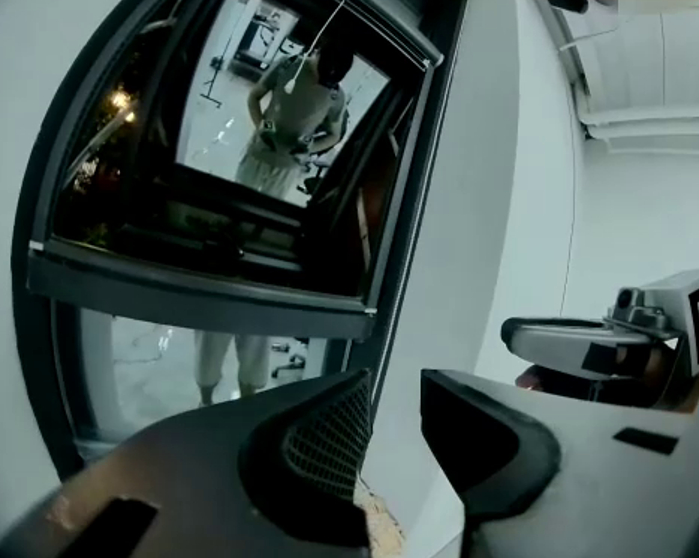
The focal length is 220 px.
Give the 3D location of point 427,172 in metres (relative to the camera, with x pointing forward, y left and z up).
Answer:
(0.528, -0.195, 0.279)

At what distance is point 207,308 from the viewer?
1.285 feet

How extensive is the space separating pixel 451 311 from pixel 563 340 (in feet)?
1.09

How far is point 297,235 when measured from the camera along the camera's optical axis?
1.10 meters

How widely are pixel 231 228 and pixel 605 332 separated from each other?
3.294 ft

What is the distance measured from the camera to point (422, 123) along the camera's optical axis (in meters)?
0.54

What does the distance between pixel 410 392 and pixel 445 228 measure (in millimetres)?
397

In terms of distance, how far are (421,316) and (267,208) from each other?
2.848 ft

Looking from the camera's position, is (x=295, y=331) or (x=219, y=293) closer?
(x=219, y=293)

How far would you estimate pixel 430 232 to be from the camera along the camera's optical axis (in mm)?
517

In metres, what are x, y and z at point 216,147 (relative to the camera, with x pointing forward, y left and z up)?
(2.600, 1.818, 1.661)

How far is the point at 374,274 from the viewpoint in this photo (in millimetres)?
557

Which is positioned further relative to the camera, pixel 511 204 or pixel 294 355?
pixel 294 355

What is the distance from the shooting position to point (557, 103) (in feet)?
1.65

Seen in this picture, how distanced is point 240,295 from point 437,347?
40.4 centimetres

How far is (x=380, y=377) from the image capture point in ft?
1.87

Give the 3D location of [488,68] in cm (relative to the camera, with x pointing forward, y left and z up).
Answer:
(39.4, -35.3, 58.6)

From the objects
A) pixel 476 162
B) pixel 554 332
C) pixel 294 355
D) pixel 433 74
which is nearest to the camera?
pixel 554 332

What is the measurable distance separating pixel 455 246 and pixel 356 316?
28.8cm

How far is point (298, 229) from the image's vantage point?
43.28 inches

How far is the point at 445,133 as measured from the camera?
0.52m

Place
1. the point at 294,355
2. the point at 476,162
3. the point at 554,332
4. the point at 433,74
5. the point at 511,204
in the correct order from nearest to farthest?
the point at 554,332 < the point at 511,204 < the point at 476,162 < the point at 433,74 < the point at 294,355

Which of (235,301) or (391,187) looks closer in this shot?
(235,301)
